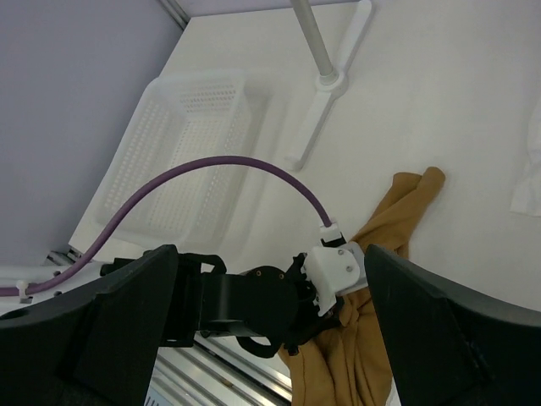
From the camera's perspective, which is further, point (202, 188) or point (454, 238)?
point (202, 188)

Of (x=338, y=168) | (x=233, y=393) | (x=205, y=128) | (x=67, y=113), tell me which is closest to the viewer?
(x=233, y=393)

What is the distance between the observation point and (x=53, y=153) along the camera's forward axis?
782 mm

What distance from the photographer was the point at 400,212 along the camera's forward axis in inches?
18.37

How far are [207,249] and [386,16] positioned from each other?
557 mm

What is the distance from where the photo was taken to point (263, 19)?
79.7 cm

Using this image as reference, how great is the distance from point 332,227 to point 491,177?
267 millimetres

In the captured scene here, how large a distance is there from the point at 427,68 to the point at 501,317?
0.59 meters

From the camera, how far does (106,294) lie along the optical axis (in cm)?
8.7

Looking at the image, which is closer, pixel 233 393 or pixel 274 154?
pixel 233 393

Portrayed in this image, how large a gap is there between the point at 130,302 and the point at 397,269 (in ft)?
0.28

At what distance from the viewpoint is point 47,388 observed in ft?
0.21

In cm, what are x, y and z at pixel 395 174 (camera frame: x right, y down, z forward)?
(18.9, -4.3, 49.6)

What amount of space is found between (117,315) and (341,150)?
51.5 cm

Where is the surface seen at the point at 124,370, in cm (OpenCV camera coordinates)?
(-4.3, 4.9, 9.6)

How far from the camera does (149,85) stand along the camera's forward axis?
0.71 meters

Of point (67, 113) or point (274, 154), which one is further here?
point (67, 113)

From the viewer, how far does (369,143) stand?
546 mm

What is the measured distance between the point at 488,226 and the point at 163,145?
25.19 inches

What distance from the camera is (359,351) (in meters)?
0.43

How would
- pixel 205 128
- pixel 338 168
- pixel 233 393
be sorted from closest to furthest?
1. pixel 233 393
2. pixel 338 168
3. pixel 205 128

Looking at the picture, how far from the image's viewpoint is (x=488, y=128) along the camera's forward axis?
0.47 metres

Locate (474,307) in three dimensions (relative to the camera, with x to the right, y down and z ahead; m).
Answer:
(0.047, 0.024, 0.075)
